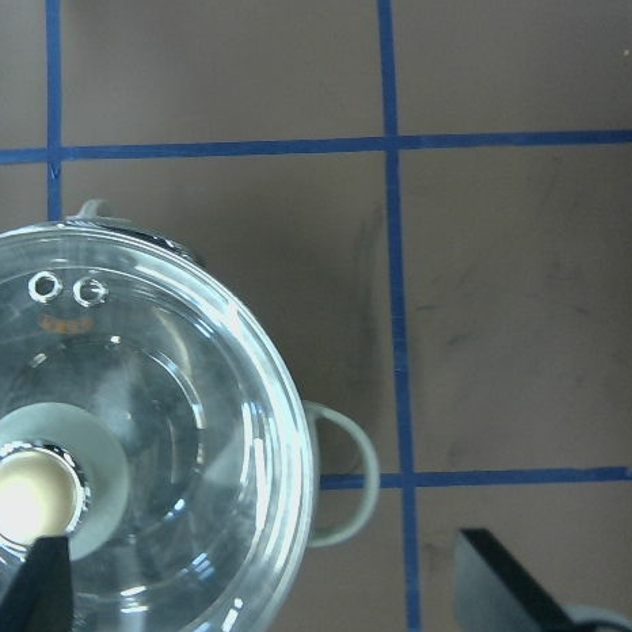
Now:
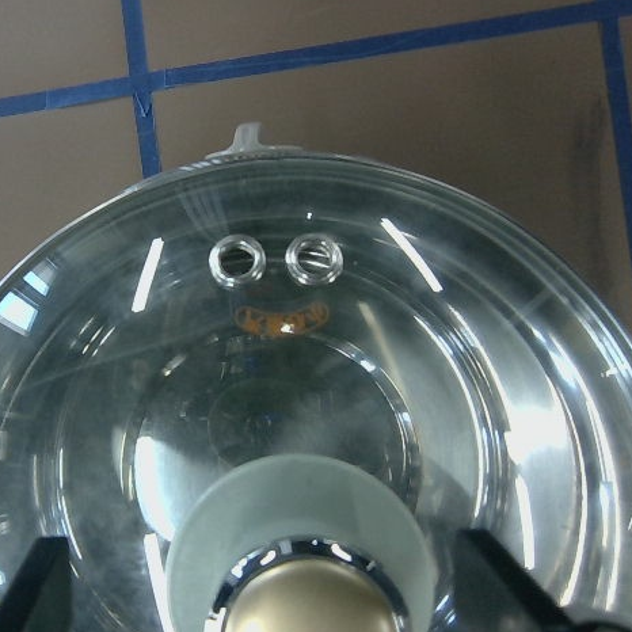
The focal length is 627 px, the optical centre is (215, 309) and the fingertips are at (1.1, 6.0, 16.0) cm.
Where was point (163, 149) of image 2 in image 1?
[64, 203]
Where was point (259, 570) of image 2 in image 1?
[18, 451]
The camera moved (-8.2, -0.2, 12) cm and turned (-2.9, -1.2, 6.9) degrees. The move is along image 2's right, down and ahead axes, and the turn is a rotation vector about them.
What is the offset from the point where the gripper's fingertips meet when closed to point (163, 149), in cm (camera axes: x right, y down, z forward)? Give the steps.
In image 1: (64, 203)
Lens distortion: small
Without the rotation = (64, 203) rotated by (2.9, 1.2, -6.9) degrees = (63, 189)
Disparity in x = 63 - 163 = -100 px
Pixels from centre = 63 - 215 = -152 px
Depth = (focal length × move right - pixels from centre × move ahead) / disparity = (627 × (-8.2) - (-152) × 12) / (-100) = (-5141.4 - (-1824)) / (-100) = -3317.4 / (-100) = 33.2 cm
Right of the camera = (x - centre x) × depth / focal length = (163 - 215) × 33.2 / 627 = -2.8 cm
Down from the camera = (y - centre y) × depth / focal length = (149 - 309) × 33.2 / 627 = -8.5 cm
Offset = (right, down, depth) - fingertips = (-2.8, -8.5, 33.2) - (1.1, 6.0, 16.0) = (-3.9, -14.5, 17.2) cm
Between the fingers? no
